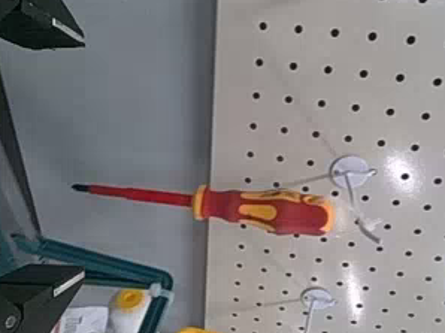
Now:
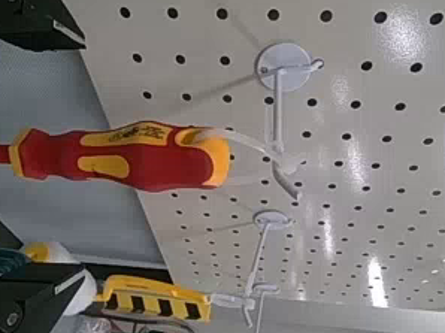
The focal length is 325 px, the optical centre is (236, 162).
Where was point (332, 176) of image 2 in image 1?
[373, 260]
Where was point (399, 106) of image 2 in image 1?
[427, 207]
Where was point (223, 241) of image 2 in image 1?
[267, 318]
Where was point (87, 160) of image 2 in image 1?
[246, 207]
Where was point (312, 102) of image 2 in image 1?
[365, 198]
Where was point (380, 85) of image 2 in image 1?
[413, 191]
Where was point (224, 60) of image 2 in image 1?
[310, 163]
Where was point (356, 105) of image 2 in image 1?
[396, 203]
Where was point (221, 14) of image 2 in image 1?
[315, 134]
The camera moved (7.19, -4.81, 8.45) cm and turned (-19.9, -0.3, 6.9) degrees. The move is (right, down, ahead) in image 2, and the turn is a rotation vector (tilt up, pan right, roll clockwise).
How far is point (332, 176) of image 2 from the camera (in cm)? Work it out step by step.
Same point in image 1: (373, 260)
Lens distortion: small
Without the rotation = (373, 260) rotated by (19.9, 0.3, -6.9) degrees = (374, 128)
Disparity in y = 128 − 176 = -48 px
Pixels from centre = 128 − 162 = -34 px
Depth = (focal length × move down − pixels from centre × move ahead) ÷ disparity = (325 × (-4.81) − (-34) × 8.45) ÷ (-48) = (-1563.25 − (-287.3)) ÷ (-48) = -1275.95 ÷ (-48) = 26.6 cm
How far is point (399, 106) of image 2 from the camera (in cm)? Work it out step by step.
Same point in image 1: (427, 207)
Lens distortion: small
Without the rotation = (427, 207) rotated by (19.9, 0.3, -6.9) degrees = (431, 69)
Disparity in y = 69 − 106 = -37 px
Pixels from centre = 69 − 162 = -93 px
Depth = (focal length × move down − pixels from centre × move ahead) ÷ disparity = (325 × (-4.81) − (-93) × 8.45) ÷ (-37) = (-1563.25 − (-785.85)) ÷ (-37) = -777.4 ÷ (-37) = 21.0 cm
